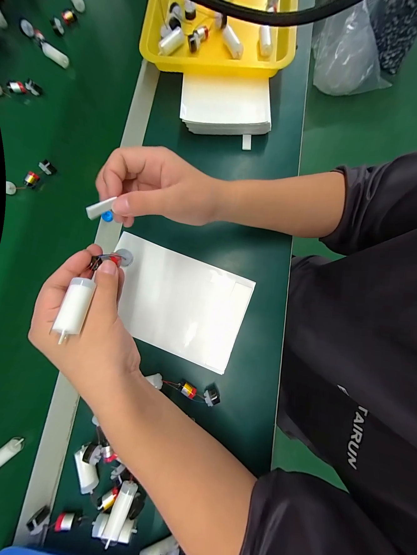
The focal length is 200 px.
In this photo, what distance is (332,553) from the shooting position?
16.1 centimetres

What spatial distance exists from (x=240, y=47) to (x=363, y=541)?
644mm

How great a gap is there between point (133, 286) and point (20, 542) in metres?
0.353

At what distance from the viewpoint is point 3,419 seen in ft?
1.190

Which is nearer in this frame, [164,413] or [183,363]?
[164,413]

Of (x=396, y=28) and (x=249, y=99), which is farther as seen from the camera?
(x=396, y=28)

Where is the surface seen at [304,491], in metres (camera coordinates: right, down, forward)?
(0.098, 0.219, 0.208)

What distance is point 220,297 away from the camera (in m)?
0.335

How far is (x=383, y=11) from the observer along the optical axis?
114.8 centimetres

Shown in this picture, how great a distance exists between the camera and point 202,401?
0.292 m

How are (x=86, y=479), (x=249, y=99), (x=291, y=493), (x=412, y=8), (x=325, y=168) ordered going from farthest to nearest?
1. (x=325, y=168)
2. (x=412, y=8)
3. (x=249, y=99)
4. (x=86, y=479)
5. (x=291, y=493)

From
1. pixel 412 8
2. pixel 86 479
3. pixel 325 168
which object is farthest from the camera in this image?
pixel 325 168

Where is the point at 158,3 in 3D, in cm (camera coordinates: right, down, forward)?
(-8.3, -45.7, 34.1)

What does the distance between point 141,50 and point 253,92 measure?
201mm

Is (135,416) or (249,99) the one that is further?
(249,99)

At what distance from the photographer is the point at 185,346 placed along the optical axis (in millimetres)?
317

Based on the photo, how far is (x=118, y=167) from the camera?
0.193m

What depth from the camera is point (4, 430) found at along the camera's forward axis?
1.146ft

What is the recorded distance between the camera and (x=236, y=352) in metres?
0.314

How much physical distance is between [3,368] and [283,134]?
28.42 inches

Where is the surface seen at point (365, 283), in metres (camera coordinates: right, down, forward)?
(0.202, 0.007, 0.261)

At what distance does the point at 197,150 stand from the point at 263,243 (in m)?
0.216

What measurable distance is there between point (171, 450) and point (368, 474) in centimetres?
17.8
